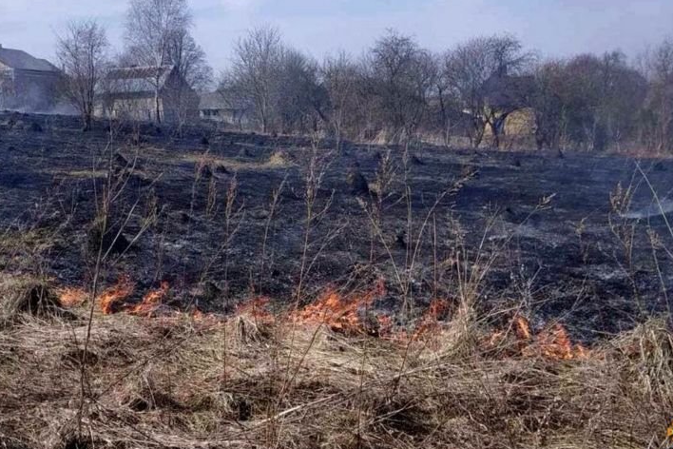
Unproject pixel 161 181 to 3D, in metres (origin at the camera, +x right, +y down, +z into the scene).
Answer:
(-3.25, -0.80, 11.18)

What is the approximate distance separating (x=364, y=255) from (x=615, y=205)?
13.6 feet

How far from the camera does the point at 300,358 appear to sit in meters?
3.58

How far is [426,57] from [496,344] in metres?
25.5

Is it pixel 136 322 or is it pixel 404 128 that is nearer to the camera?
pixel 136 322

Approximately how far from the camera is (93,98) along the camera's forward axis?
1847cm

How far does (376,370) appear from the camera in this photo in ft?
11.0

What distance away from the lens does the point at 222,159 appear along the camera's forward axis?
614 inches

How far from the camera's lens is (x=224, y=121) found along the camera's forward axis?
31.6 meters

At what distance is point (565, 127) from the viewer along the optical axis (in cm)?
2634

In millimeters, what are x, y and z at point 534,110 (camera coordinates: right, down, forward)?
(8781, -5036, 26857)

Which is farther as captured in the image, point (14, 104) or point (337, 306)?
point (14, 104)

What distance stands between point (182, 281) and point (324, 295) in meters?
1.45

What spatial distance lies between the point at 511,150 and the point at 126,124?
50.7 ft

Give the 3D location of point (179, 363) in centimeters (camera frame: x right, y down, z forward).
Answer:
(-93, 82, 357)

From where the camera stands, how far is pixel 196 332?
3.92 m

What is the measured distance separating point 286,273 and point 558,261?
3.50m

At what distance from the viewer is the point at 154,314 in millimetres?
4645

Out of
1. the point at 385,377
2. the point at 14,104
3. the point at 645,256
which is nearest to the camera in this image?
the point at 385,377

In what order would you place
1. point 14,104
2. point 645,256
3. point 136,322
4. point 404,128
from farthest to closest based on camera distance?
1. point 14,104
2. point 404,128
3. point 645,256
4. point 136,322

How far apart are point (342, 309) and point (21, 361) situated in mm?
2220

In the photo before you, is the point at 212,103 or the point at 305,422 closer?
the point at 305,422

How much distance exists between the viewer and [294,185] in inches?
478
